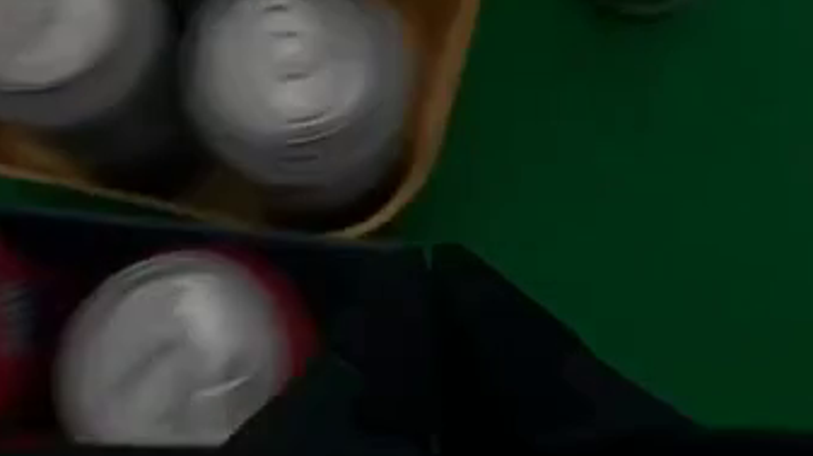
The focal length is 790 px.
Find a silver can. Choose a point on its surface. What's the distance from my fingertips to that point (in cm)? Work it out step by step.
Where the fingertips would meet: at (402, 273), depth ≈ 10.9 cm
Silver can: at (295, 39), depth ≈ 22.2 cm
Forward = object depth - fingertip depth = 22.2 - 10.9 = 11.3 cm
Right of the fingertips ≈ -1.9 cm
Down from the fingertips ≈ -4.7 cm
Straight-line distance = sqrt(forward^2 + right^2 + down^2) = sqrt(11.3^2 + (-1.9)^2 + (-4.7)^2) = 12.4 cm
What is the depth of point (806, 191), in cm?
32.5
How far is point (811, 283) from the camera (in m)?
0.313
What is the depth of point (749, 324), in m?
0.310
